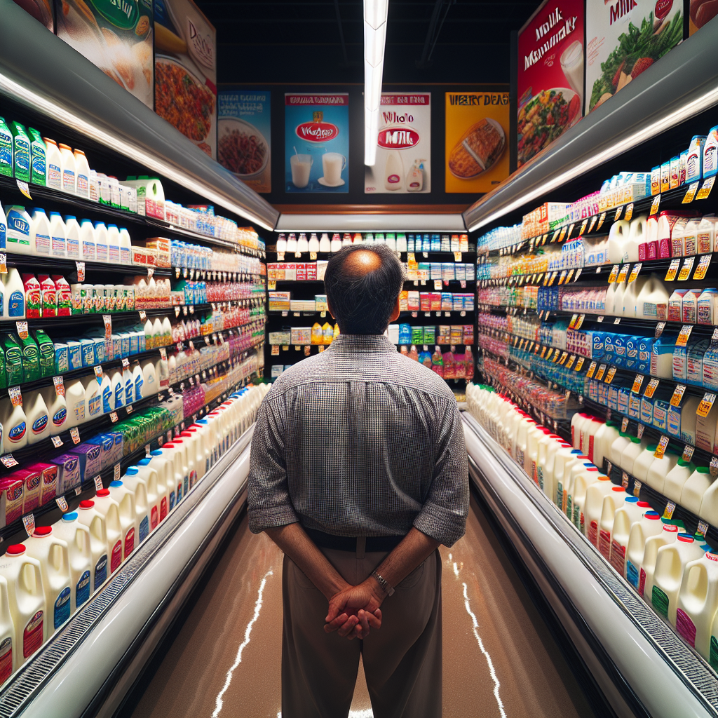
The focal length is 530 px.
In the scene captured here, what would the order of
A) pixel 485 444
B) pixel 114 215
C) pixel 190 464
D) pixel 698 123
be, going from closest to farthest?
pixel 698 123
pixel 114 215
pixel 190 464
pixel 485 444

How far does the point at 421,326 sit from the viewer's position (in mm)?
6492

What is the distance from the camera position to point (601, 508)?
266 cm

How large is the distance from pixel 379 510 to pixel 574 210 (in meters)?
2.75

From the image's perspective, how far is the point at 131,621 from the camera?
7.01ft

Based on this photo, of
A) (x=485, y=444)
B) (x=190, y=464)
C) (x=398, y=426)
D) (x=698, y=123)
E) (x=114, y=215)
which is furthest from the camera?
(x=485, y=444)

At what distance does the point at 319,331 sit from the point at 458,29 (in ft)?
16.2

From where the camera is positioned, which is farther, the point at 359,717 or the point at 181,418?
the point at 181,418

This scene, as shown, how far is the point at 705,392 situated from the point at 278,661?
2344 millimetres

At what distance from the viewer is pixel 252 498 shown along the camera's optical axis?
4.98ft

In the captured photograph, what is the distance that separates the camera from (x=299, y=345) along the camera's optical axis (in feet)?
21.6

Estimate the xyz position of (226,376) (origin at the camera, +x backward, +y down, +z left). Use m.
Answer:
(-4.98, 0.17, 1.24)

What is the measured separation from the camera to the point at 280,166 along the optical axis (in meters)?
7.02

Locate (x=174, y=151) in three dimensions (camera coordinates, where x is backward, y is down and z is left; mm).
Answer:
(-2998, -1167, 1041)

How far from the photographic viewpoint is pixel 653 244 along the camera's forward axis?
2.49 metres

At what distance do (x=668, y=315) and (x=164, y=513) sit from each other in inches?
110

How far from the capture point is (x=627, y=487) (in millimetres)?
2803

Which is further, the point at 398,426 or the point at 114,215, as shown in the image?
the point at 114,215

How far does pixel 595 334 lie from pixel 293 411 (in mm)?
2277

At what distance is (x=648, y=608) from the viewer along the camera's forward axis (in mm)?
2076

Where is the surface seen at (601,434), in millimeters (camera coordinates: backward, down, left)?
(-3043, 431, -1389)

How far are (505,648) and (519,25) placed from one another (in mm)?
7684

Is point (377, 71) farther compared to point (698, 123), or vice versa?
point (377, 71)
